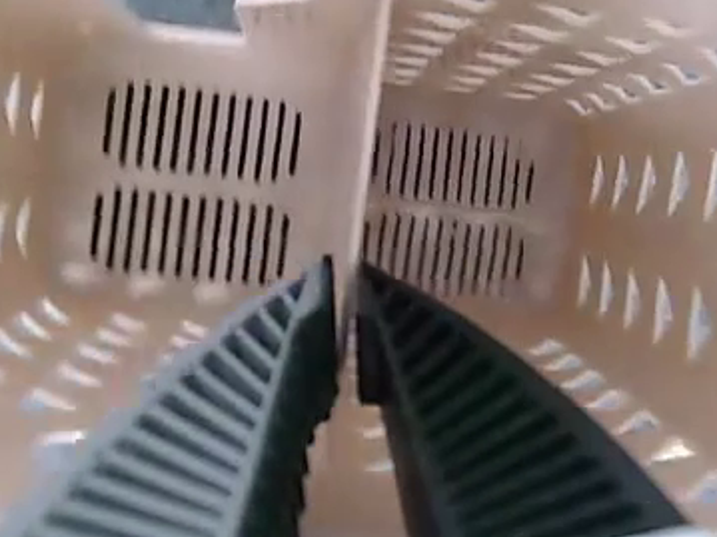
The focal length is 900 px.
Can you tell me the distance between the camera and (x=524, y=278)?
257 millimetres

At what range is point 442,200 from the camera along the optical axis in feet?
0.827

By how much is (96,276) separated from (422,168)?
9.1 centimetres

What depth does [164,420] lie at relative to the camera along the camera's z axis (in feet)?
0.328

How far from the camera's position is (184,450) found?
97 millimetres

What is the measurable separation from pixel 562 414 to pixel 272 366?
0.112 ft

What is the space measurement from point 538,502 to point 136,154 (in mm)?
182

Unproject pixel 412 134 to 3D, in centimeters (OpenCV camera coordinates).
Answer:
(1.5, -3.7, 24.8)

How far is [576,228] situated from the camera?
252 millimetres

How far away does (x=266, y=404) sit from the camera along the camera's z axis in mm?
103

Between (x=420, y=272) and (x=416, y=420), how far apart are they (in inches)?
6.11

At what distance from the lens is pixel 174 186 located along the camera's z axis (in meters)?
0.246

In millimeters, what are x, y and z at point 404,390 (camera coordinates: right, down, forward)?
(5, 14, 107)

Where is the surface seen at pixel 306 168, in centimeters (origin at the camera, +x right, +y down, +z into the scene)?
(-1.4, -2.7, 24.5)

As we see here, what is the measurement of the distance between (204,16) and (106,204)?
5.8cm

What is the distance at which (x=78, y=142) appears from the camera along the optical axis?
24.2cm

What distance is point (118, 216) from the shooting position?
247mm

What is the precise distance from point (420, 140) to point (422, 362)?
14.5cm
